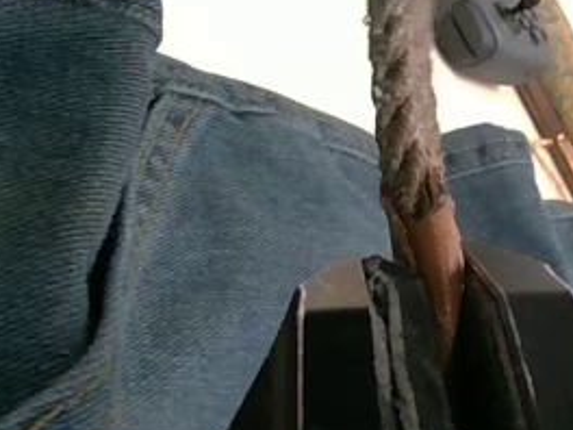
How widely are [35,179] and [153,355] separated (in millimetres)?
43

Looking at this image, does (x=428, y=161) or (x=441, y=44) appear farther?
(x=441, y=44)

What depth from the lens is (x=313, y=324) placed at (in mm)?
71

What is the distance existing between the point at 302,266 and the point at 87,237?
8.4 cm

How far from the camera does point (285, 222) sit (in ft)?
0.793

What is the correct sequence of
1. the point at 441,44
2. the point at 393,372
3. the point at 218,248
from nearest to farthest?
the point at 393,372 < the point at 218,248 < the point at 441,44

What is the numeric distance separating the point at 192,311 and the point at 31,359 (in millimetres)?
55

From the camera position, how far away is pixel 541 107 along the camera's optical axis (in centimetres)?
55.4

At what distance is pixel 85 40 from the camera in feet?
0.570

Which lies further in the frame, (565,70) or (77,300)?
(565,70)

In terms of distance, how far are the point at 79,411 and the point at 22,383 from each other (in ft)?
0.037

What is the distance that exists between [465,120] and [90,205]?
0.313 m

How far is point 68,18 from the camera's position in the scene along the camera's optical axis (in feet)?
0.566

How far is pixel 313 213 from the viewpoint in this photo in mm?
256

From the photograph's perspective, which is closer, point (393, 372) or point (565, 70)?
point (393, 372)

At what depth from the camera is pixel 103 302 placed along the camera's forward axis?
0.164m

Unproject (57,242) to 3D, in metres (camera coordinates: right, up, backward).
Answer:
(-0.041, -0.005, -0.158)

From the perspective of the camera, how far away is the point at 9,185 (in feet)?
0.513

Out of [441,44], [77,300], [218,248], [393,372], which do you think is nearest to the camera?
[393,372]

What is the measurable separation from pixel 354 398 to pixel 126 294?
0.384 ft

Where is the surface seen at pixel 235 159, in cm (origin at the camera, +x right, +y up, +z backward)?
(-1.4, 1.5, -23.9)

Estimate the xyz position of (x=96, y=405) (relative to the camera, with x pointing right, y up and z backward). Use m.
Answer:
(-0.033, -0.033, -0.150)

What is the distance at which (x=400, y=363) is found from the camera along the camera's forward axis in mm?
68
